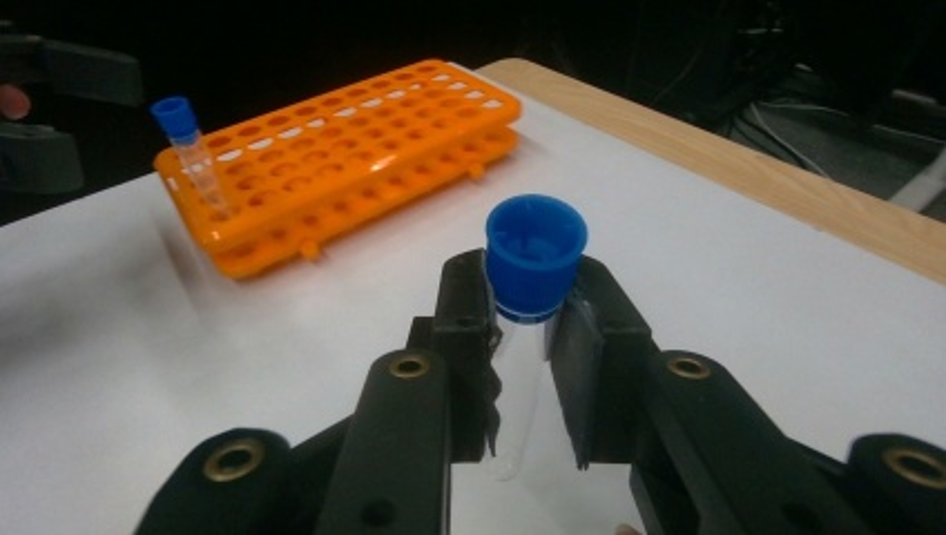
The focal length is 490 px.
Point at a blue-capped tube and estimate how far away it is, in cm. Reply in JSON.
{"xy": [172, 112], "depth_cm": 23.0}
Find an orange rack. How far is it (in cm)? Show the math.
Position in the image: (326, 161)
Endpoints: (185, 222), (518, 107)
Size in pixels = √((518 - 185)² + (222 - 107)²) = 352 px
Actual size ≈ 23.6 cm
Distance = focal length × actual size / size in pixels = 490 × 23.6 / 352 = 32.9 cm
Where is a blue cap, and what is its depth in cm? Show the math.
Position in the image: (536, 230)
Endpoints: (487, 258), (578, 258)
Size in pixels = 578 - 487 = 91 px
Actual size ≈ 1.3 cm
Distance = focal length × actual size / size in pixels = 490 × 1.3 / 91 = 7.0 cm
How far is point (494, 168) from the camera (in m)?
0.386
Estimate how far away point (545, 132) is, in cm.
42.3
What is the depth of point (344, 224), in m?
0.319
